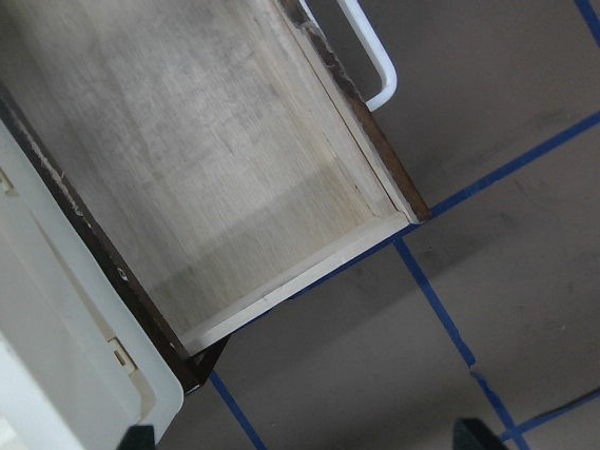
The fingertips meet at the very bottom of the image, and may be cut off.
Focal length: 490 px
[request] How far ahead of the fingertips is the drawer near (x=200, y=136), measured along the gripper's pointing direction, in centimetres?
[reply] About 22.4 centimetres.
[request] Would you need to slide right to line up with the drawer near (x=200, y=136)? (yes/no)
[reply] No.
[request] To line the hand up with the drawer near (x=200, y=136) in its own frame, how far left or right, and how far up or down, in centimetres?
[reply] Left 6.2 centimetres, up 12.5 centimetres.
